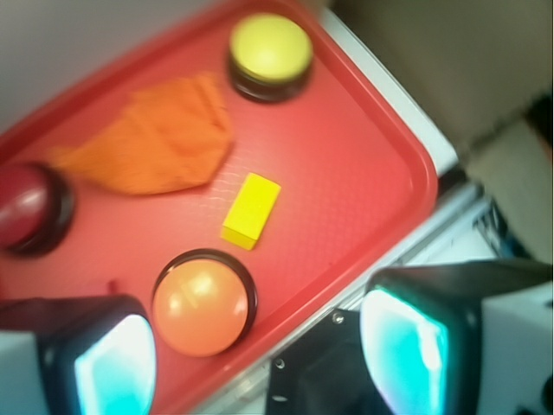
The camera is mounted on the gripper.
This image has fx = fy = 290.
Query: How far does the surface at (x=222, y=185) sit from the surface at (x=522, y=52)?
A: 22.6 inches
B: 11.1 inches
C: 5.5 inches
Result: B: 11.1 inches
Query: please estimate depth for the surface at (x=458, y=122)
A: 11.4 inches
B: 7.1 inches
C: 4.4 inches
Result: A: 11.4 inches
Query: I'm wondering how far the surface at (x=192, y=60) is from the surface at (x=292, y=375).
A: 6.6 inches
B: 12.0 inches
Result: B: 12.0 inches
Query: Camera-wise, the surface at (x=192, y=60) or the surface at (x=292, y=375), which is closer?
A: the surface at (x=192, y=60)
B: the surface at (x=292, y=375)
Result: B: the surface at (x=292, y=375)
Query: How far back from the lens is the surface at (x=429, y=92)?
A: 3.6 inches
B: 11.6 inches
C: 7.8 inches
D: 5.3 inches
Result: B: 11.6 inches
